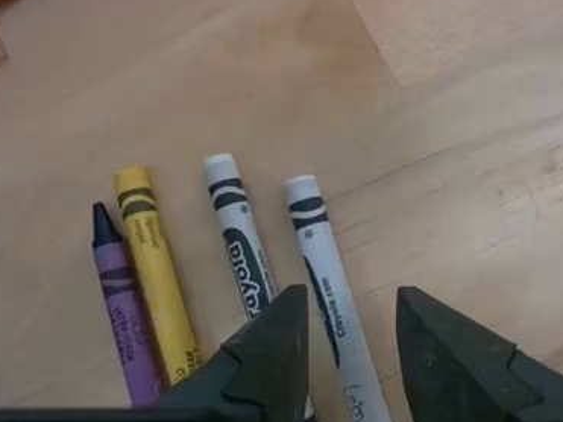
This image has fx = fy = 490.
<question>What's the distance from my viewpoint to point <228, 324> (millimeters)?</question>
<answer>127 mm</answer>
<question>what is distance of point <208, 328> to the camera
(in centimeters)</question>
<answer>12.9 cm</answer>
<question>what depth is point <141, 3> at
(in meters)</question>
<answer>0.144 m</answer>
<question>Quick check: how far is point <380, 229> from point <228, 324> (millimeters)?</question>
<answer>46 mm</answer>
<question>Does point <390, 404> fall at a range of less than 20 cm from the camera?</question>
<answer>yes</answer>
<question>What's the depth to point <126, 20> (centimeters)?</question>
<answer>14.4 cm</answer>
